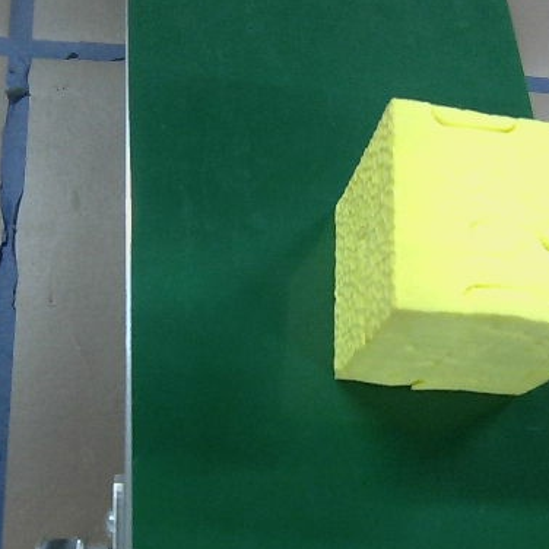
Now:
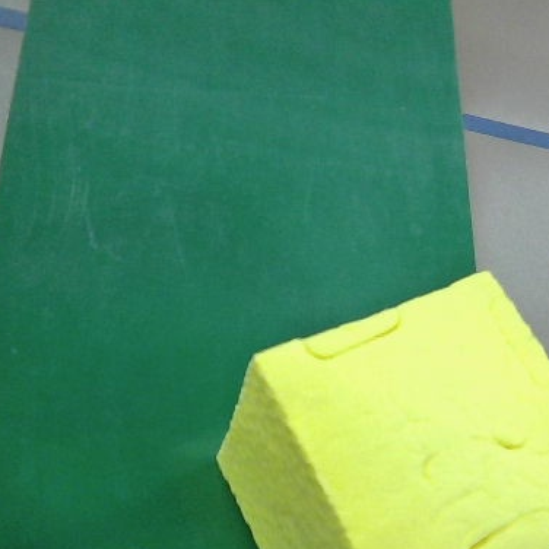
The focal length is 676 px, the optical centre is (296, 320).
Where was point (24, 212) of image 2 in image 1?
[155, 228]
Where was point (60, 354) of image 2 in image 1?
[206, 347]
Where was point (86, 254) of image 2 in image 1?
[213, 258]
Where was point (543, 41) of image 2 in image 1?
out of view
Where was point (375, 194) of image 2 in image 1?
hidden
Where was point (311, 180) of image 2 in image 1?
hidden
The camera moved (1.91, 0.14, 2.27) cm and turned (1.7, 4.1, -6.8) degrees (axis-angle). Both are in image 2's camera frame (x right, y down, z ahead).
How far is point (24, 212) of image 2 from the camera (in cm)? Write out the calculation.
Same point in image 1: (155, 228)
Lens distortion: small
Without the rotation = (155, 228) rotated by (-1.7, -4.1, 6.8) degrees = (115, 228)
Shift in x = 115 - 24 = 91 px
Pixels from centre = 115 - 296 = -181 px
Depth = (focal length · move right - pixels from centre · move ahead) / shift = (676 · 1.91 - (-181) · 2.27) / 91 = (1291.16 - (-410.87)) / 91 = 1702.03 / 91 = 18.7 cm
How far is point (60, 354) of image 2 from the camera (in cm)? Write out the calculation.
Same point in image 1: (206, 347)
Lens distortion: small
Without the rotation = (206, 347) rotated by (-1.7, -4.1, 6.8) degrees = (152, 354)
Shift in x = 152 - 60 = 92 px
Pixels from centre = 152 - 296 = -144 px
Depth = (focal length · move right - pixels from centre · move ahead) / shift = (676 · 1.91 - (-144) · 2.27) / 92 = (1291.16 - (-326.88)) / 92 = 1618.04 / 92 = 17.6 cm
